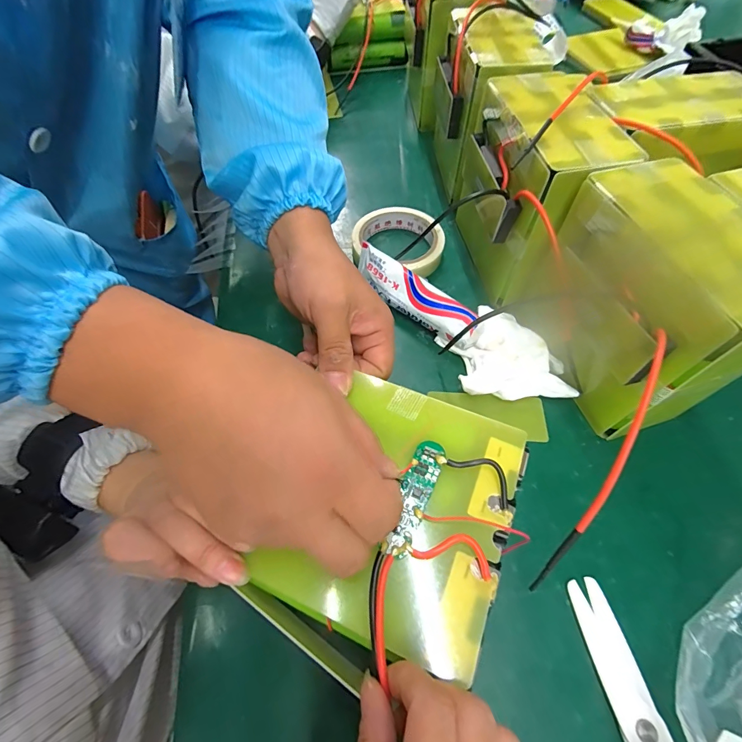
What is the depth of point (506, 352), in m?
0.31
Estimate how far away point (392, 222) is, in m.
0.40
